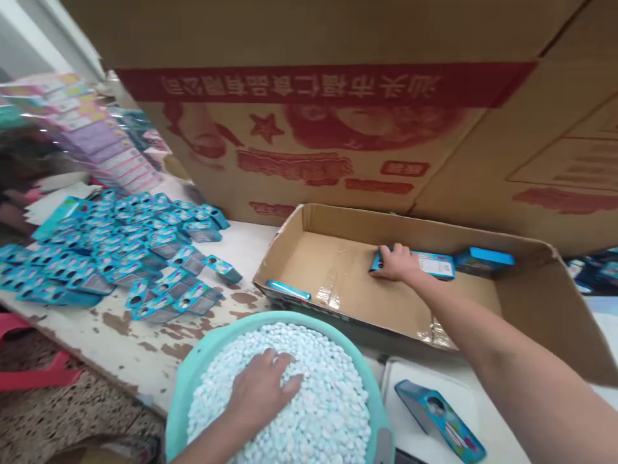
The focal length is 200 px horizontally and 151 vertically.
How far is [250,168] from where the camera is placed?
43.4 centimetres

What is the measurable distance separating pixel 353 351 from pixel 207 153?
56.9 centimetres

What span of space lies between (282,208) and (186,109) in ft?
1.081

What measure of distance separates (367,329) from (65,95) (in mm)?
1047

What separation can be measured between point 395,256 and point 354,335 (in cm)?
24.6

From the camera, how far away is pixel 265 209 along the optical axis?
0.583 metres

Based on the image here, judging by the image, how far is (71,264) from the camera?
461 millimetres

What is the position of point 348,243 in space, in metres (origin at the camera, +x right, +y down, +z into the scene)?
(0.111, 0.046, 0.609)

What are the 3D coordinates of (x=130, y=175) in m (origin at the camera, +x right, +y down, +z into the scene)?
(-0.670, -0.280, 0.696)

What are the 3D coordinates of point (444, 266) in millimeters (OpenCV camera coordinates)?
(332, 113, 539)

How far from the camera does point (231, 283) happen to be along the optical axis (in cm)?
53.9

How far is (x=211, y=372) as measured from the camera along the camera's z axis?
0.347 metres

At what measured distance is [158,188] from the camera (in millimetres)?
772

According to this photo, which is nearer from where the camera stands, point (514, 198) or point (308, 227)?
point (514, 198)

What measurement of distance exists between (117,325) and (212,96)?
2.215 feet

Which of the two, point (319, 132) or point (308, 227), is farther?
point (308, 227)

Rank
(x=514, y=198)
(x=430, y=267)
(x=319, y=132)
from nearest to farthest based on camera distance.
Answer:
(x=319, y=132) < (x=514, y=198) < (x=430, y=267)

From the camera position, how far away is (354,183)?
0.437 meters

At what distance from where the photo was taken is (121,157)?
2.144 feet

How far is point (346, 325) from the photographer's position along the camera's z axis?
0.447m

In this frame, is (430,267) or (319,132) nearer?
(319,132)

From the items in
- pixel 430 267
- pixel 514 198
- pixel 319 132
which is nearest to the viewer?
pixel 319 132

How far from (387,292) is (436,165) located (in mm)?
391
